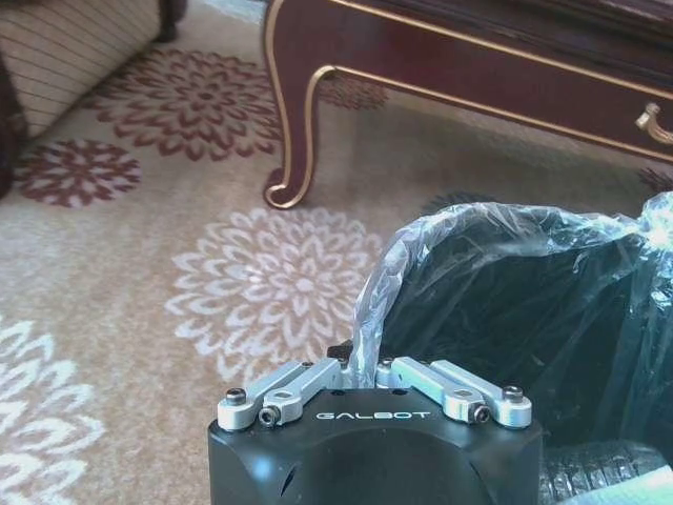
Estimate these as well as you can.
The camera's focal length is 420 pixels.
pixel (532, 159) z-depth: 1300 mm
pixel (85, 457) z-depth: 487 mm
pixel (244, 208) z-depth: 839 mm
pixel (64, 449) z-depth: 487 mm
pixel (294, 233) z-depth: 823 mm
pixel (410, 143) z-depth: 1182 mm
